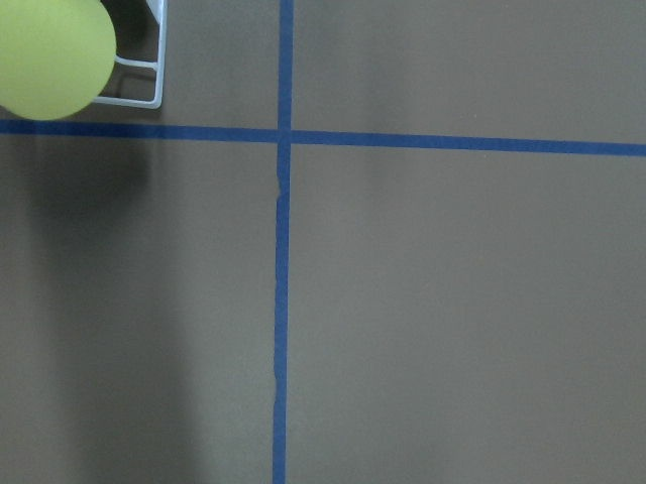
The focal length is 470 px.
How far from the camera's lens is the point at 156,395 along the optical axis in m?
0.347

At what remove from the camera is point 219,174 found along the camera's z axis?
34.2 cm

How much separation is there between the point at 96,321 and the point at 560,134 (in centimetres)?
38.5

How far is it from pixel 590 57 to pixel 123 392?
0.447 m

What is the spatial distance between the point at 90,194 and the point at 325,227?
17.0 cm

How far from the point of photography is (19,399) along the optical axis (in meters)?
0.334

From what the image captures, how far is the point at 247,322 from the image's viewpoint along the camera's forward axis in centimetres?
35.2

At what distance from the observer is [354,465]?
37.0 centimetres

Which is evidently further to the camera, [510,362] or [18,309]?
[510,362]

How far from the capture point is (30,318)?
0.332 metres

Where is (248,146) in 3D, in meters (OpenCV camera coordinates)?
(-0.056, -0.069, 0.344)

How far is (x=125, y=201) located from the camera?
1.099 ft

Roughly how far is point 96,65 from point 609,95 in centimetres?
37.6

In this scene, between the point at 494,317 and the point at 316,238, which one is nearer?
the point at 316,238

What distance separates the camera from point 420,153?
1.184ft

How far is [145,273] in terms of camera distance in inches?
13.39

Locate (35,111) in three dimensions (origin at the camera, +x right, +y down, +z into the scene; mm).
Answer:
(-146, -65, 235)

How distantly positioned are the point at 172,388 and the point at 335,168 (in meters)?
0.205

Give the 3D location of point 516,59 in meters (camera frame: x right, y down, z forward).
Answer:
(0.151, -0.142, 0.366)

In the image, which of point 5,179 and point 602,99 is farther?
point 602,99

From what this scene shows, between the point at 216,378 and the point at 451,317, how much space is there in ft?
0.620
